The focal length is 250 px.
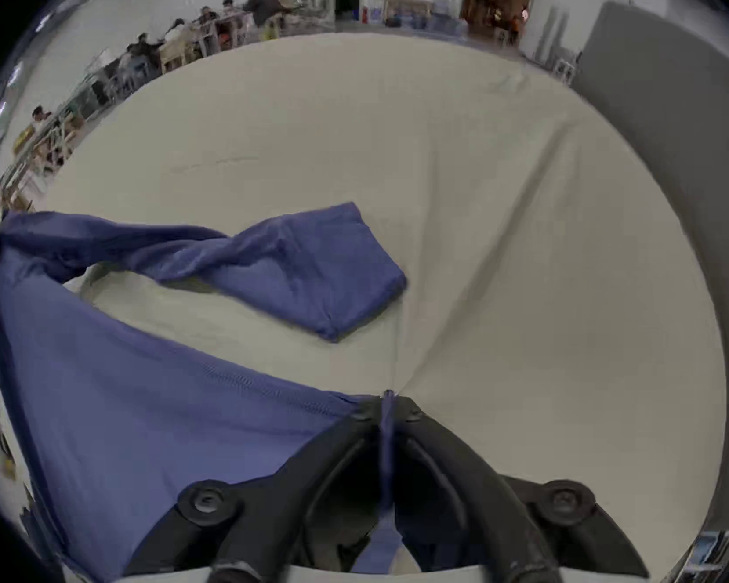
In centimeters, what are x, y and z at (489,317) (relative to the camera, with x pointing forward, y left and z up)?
(16.2, -8.9, -1.9)

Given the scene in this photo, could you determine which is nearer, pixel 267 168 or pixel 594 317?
pixel 594 317

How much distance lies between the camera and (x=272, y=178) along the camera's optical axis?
0.21m

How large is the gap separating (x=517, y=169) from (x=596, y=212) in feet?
0.41

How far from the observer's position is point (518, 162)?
234mm

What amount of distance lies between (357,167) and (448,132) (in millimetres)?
136

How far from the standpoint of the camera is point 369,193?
20.2 centimetres

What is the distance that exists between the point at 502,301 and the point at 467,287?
0.097 feet

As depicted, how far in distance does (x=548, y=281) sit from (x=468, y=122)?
24.2 cm

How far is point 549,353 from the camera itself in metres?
0.15

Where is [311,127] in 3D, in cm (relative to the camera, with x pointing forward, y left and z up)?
(25.1, 6.6, 19.3)

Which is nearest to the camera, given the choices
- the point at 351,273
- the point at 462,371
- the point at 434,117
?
the point at 462,371

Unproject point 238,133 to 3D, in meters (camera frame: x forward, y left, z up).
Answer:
(0.254, 0.166, 0.200)

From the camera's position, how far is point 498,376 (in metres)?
0.15

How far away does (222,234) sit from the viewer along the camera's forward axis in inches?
7.49

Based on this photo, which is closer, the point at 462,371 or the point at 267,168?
the point at 462,371

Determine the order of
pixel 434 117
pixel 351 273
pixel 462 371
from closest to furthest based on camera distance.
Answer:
pixel 462 371, pixel 351 273, pixel 434 117

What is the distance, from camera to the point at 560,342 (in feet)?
0.51

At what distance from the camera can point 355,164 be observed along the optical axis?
21.8 centimetres

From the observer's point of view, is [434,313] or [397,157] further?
[397,157]

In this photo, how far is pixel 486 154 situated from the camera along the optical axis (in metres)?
0.23

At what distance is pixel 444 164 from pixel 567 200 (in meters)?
0.16

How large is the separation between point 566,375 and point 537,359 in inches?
1.36
